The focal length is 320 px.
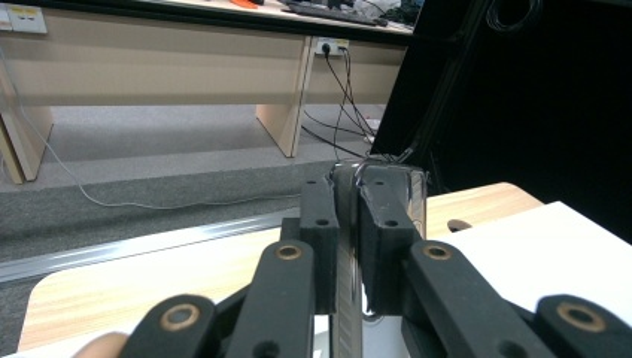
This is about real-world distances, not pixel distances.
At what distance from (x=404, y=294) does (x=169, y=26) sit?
1.48m

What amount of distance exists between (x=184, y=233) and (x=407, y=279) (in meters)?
1.34

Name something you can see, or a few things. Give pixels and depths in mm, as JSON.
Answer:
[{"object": "grey case", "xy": [345, 299], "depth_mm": 94}]

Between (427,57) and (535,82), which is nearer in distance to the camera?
(535,82)

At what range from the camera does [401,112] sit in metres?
1.54

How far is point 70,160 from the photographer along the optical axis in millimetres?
1545

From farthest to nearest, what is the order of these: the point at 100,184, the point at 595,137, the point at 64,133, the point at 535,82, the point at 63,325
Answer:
the point at 64,133 > the point at 100,184 > the point at 535,82 > the point at 595,137 > the point at 63,325

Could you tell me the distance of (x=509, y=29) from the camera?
3.750 ft

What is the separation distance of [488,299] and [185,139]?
6.604ft

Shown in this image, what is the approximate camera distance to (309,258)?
2.78 inches

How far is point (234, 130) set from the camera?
2082 millimetres

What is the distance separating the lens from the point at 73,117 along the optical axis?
1.87 metres

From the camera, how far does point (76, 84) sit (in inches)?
49.81

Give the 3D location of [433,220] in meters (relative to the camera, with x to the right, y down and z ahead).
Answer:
(0.191, 0.066, 0.526)

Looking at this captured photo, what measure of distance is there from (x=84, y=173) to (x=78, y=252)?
50.6 centimetres

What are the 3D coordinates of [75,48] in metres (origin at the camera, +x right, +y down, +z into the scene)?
(-0.894, -0.488, 1.193)

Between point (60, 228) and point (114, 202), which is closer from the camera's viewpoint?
point (60, 228)

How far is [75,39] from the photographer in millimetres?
1177
